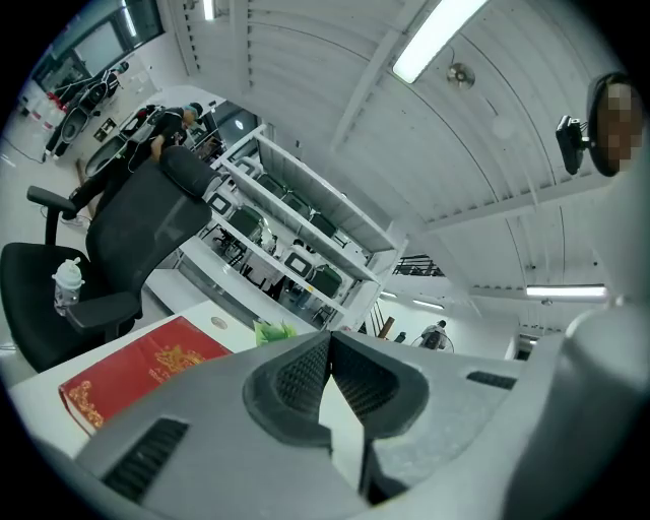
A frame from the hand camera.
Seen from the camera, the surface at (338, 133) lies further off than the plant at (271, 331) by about 4.2ft.
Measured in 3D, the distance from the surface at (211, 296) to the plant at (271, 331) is 5.2ft.
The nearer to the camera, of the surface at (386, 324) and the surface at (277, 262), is the surface at (277, 262).
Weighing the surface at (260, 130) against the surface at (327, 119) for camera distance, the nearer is the surface at (260, 130).
